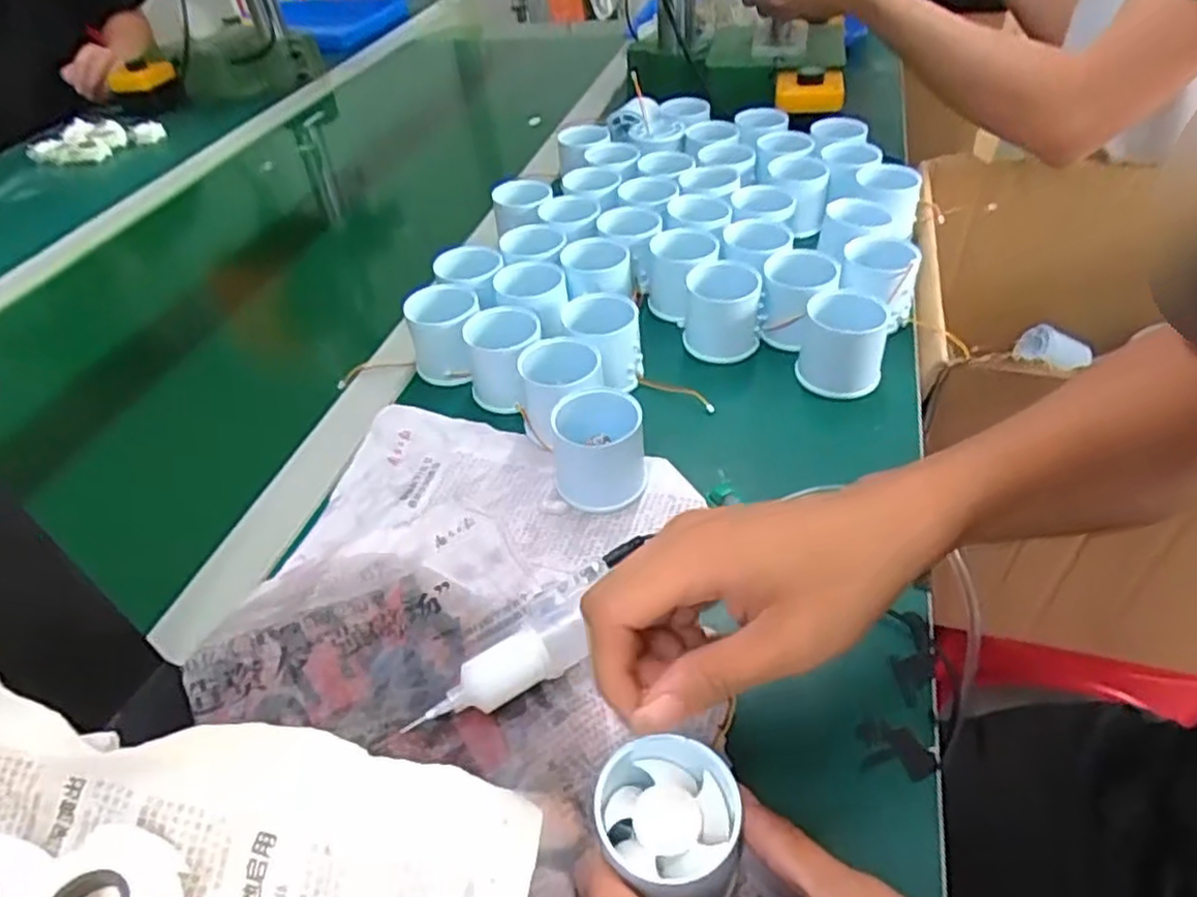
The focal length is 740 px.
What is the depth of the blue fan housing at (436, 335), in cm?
52.5
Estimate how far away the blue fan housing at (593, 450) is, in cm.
43.1
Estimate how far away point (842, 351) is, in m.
0.466
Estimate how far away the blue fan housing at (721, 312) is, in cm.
52.6
